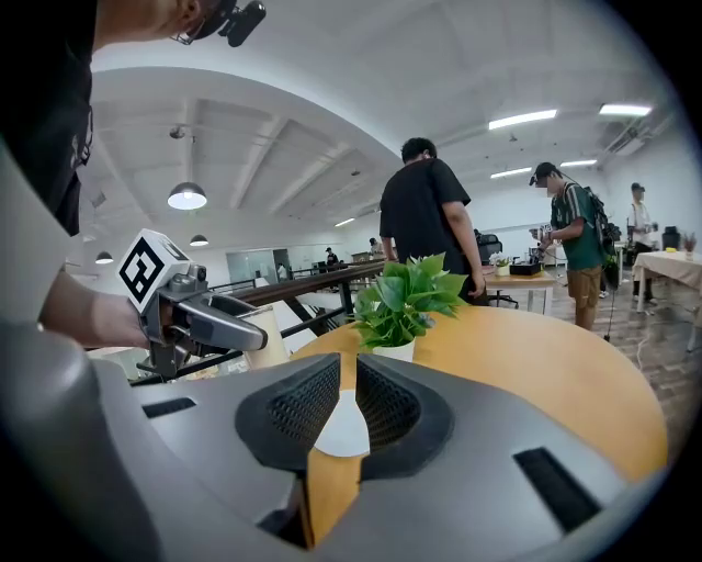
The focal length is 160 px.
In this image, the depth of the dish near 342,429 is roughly 22.5 cm.
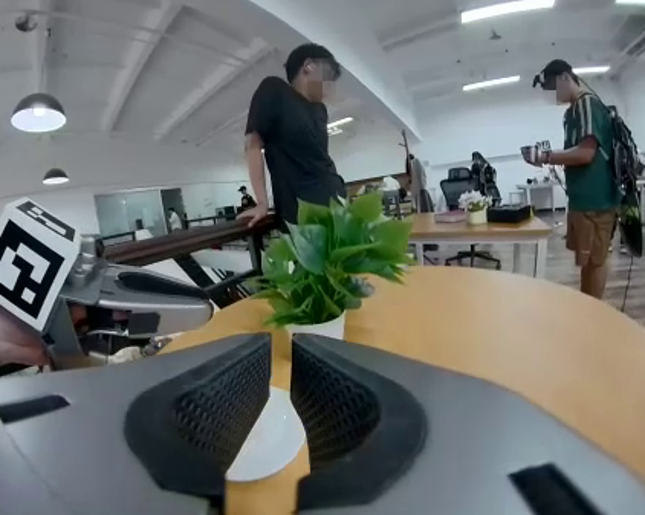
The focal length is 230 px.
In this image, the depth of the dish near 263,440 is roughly 24.3 cm.
